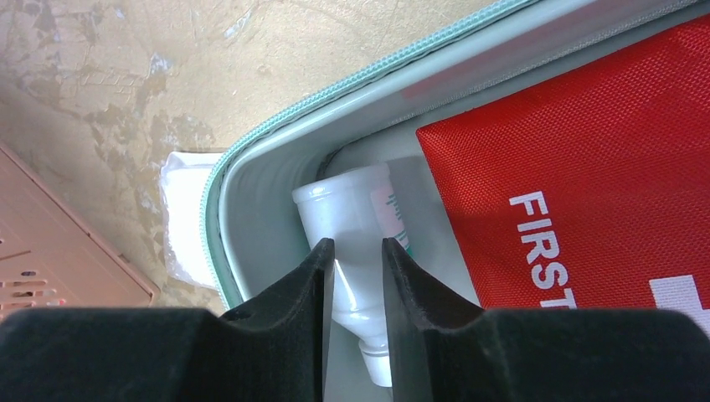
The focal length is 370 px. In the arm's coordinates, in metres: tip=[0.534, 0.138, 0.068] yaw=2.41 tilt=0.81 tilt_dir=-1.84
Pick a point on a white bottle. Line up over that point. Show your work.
White bottle: pixel (348, 208)
Going straight down, the gripper lands at: (358, 244)
Offset right in the image ≈ -0.005 m
Offset up in the image ≈ 0.014 m
Image right, in the arm's axes = (cos(yaw), sin(yaw)) = (cos(2.41), sin(2.41)) = (-0.744, 0.668)
Image up, in the arm's axes = (-sin(yaw), cos(yaw)) = (-0.668, -0.744)
Move = offset right · image right + offset up · image up = -0.005 · (-0.744, 0.668) + 0.014 · (-0.668, -0.744) = (-0.006, -0.014) m
New position = tip + move = (0.534, 0.138) + (-0.006, -0.014) = (0.528, 0.124) m
Distance to move = √((-0.006)² + (-0.014)²) = 0.015 m
Lined up before moving (within 0.02 m)? 0.015 < 0.02, so yes
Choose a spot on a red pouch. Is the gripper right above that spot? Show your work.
Red pouch: pixel (570, 165)
Going straight down, the gripper lands at: (358, 244)
Offset right in the image ≈ 0.075 m
Offset up in the image ≈ 0.034 m
Image right, in the arm's axes = (cos(yaw), sin(yaw)) = (cos(2.41), sin(2.41)) = (-0.744, 0.668)
Image up, in the arm's axes = (-sin(yaw), cos(yaw)) = (-0.668, -0.744)
Move = offset right · image right + offset up · image up = 0.075 · (-0.744, 0.668) + 0.034 · (-0.668, -0.744) = (-0.079, 0.025) m
New position = tip + move = (0.534, 0.138) + (-0.079, 0.025) = (0.455, 0.163) m
Distance to move = √((-0.079)² + 0.025²) = 0.083 m
Lined up (within 0.02 m)? 0.083 ≥ 0.02, so no
